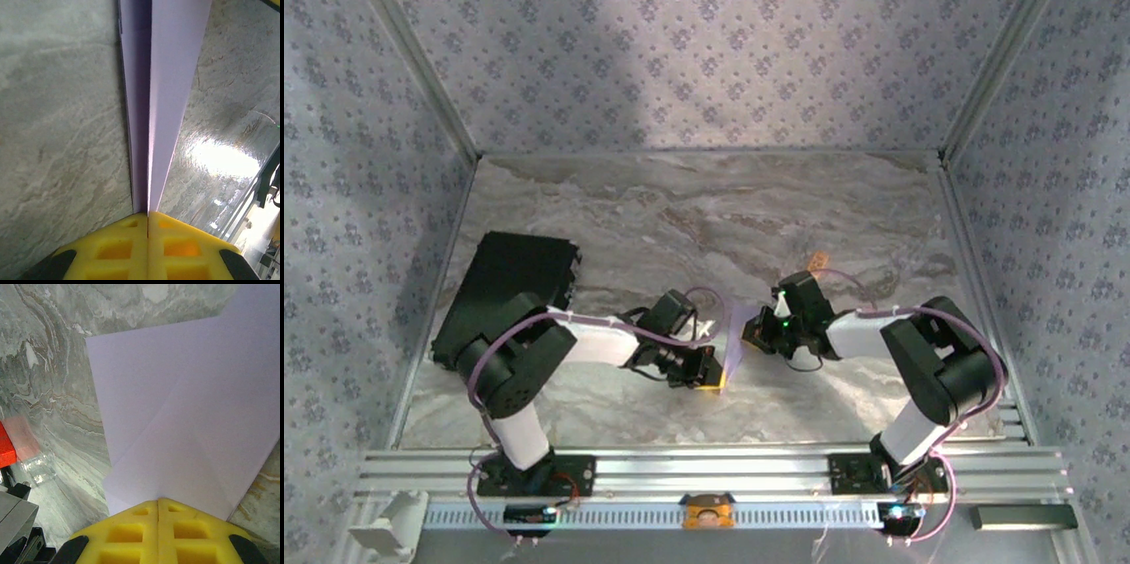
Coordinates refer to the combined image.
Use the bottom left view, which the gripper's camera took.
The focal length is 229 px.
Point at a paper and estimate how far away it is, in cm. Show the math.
Pixel: (214, 401)
Endpoints: (214, 317), (214, 515)
Apparent span = 515 - 317 = 198 px
Physical span ~ 5.9 cm
Depth = focal length * physical span / apparent span = 229 * 5.9 / 198 = 6.8 cm
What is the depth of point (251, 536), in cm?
6.6
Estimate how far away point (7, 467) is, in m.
0.378
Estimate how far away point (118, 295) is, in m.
0.079
